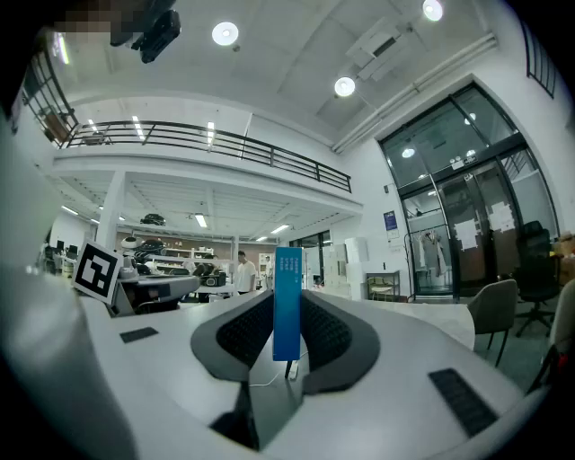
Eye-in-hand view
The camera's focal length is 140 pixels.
Camera distance of the point at (353, 268), in feet? Round it. Spell it out. -> ten feet
What is the distance between the point at (331, 127) and the point at (369, 296), measured point to point, in feet? Round it. Spell it out. -> eighteen feet
Please compute the straight-line distance between the point at (185, 200) and the point at (335, 190). In feet, please. Round it. Spell it out. -> twelve feet
